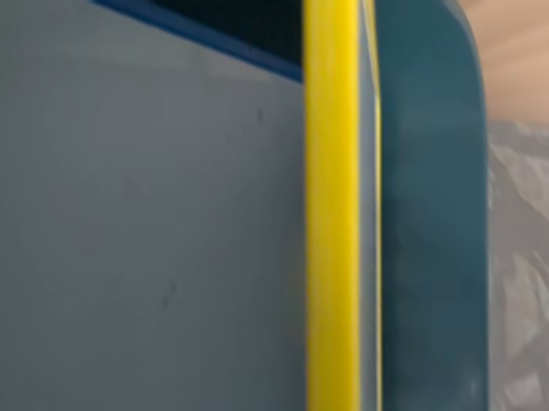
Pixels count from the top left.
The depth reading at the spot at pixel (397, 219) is 27.7 cm.
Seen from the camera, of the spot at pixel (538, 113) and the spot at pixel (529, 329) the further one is the spot at pixel (529, 329).
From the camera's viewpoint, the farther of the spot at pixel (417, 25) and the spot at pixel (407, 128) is the spot at pixel (407, 128).
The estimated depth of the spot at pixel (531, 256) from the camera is 52.7 cm.
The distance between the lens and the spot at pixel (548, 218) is 52.3 cm.
